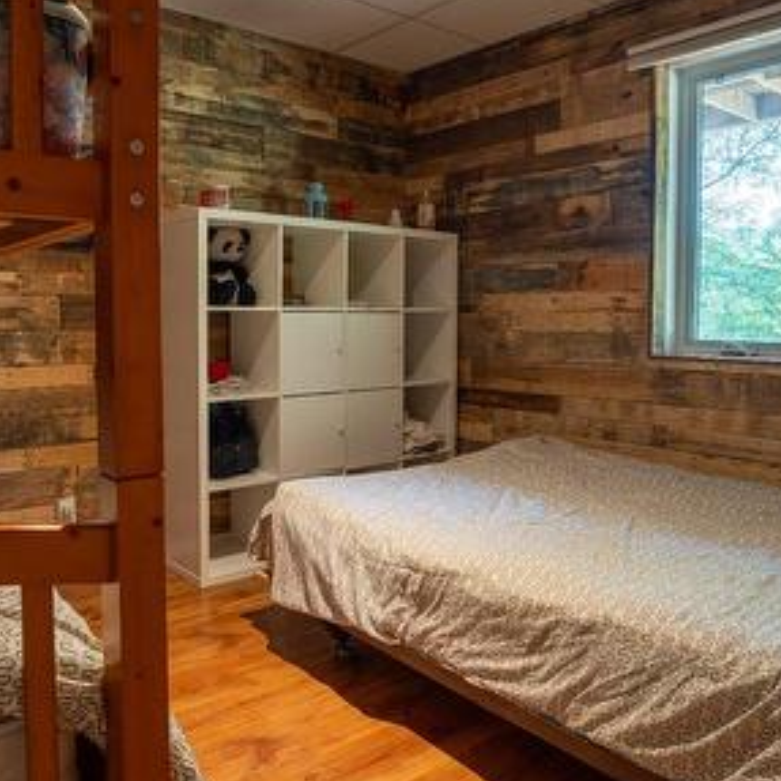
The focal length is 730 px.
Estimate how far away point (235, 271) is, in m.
3.080
